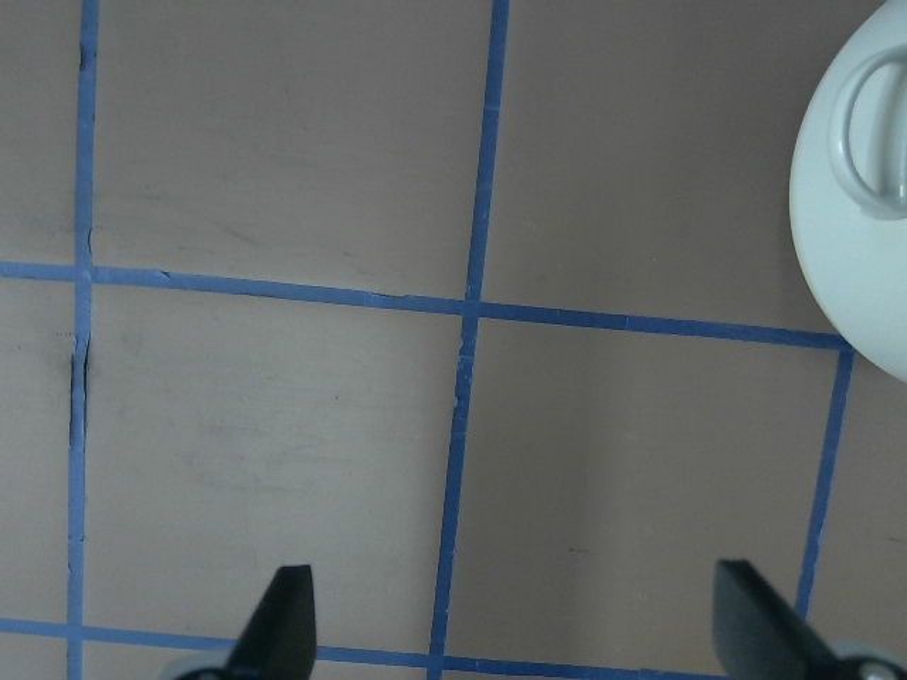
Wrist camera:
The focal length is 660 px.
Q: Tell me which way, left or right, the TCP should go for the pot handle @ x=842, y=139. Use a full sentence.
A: To center on the pot handle @ x=842, y=139, the arm must translate right.
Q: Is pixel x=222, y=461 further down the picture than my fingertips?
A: No.
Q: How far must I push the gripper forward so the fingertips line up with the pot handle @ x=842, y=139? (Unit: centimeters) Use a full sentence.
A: Looking down the gripper's axis, the fingertips are behind the pot handle @ x=842, y=139 by 13.1 cm.
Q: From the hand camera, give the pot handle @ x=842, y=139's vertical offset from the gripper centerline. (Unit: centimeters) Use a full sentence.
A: On the wrist cam picture, the pot handle @ x=842, y=139 is away from where the fingers aim, vertically, by 13.1 cm up.
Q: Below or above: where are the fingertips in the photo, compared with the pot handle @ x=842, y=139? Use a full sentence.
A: The fingertips appear below the pot handle @ x=842, y=139 in the photo.
